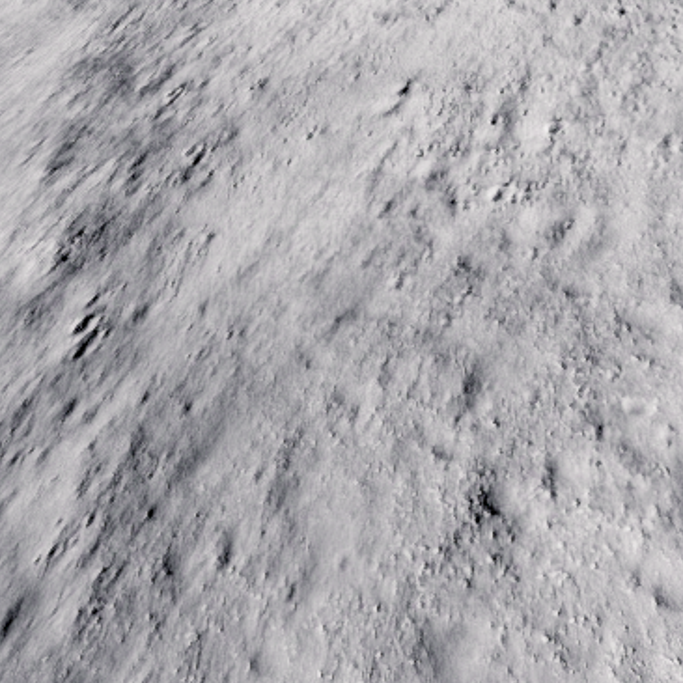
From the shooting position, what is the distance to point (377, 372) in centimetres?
1250

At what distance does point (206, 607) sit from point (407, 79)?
17401 mm

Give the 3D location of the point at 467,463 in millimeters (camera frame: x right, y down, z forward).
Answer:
(2191, 2034, 10167)

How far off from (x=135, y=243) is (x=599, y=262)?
15.1m

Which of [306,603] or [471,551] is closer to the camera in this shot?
[471,551]

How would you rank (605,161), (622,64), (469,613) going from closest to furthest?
1. (469,613)
2. (605,161)
3. (622,64)

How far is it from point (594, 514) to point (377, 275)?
25.7 feet

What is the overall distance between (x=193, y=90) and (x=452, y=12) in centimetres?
1292

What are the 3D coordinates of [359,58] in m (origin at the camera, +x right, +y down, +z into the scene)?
(0.78, -11.48, 23.26)

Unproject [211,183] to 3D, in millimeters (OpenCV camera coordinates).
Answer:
(-4379, -5590, 21263)

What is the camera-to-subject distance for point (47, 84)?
1610 inches

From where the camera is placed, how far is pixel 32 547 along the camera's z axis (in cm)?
1331

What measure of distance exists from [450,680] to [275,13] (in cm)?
3317

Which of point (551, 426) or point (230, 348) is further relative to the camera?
point (230, 348)

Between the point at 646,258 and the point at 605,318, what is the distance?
5.30ft

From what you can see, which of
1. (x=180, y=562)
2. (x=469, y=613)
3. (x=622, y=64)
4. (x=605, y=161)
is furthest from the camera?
(x=622, y=64)

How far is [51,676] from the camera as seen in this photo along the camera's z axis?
1104 cm

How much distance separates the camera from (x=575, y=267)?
11.7 m

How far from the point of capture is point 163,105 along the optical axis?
28716 millimetres

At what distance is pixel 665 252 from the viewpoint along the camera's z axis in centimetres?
1078

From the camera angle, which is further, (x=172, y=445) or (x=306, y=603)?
(x=172, y=445)

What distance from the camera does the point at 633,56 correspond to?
15.1 m

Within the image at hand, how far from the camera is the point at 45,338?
18840 millimetres
